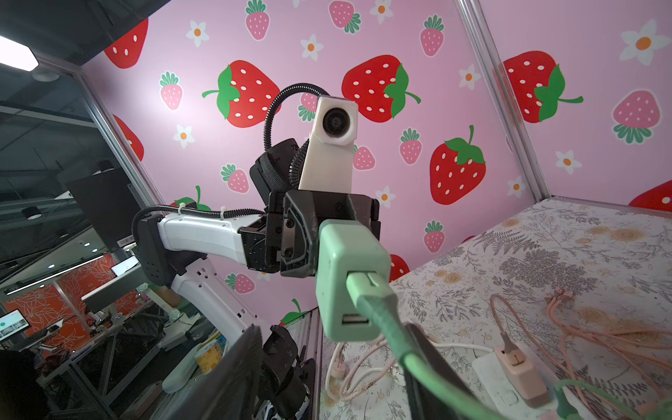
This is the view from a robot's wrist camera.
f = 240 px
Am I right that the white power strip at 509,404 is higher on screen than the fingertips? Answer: No.
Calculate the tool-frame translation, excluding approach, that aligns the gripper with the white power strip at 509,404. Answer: Right by 21.3 cm / down by 23.6 cm.
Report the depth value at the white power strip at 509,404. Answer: Approximately 27.8 cm.
